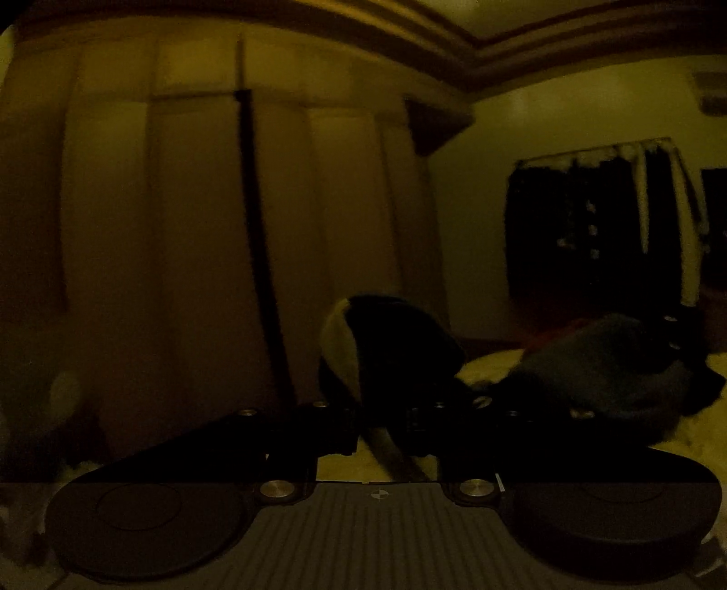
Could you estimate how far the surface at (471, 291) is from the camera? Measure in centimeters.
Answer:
247.7 centimeters.
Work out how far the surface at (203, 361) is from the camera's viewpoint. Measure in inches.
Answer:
40.4 inches.
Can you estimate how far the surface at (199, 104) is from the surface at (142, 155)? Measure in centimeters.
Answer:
32.2 centimeters.
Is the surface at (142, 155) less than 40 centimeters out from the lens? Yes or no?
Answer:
No.
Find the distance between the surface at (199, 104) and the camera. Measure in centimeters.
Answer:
102.6 centimeters.
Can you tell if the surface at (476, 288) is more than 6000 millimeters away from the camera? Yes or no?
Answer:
No.
